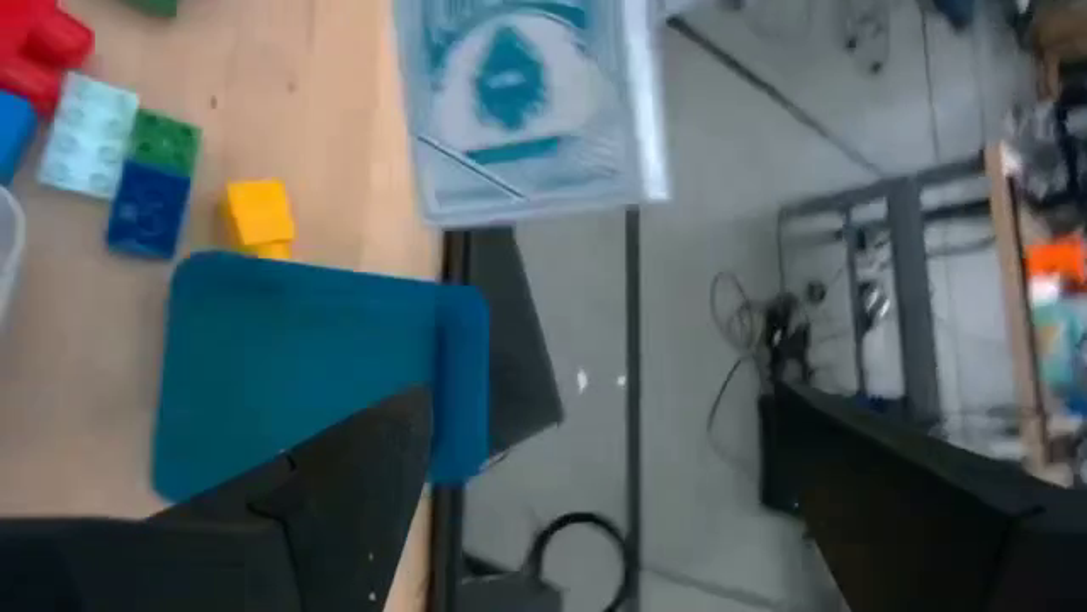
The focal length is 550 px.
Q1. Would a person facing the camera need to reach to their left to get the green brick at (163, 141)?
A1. No.

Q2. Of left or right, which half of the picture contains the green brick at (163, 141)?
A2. Left.

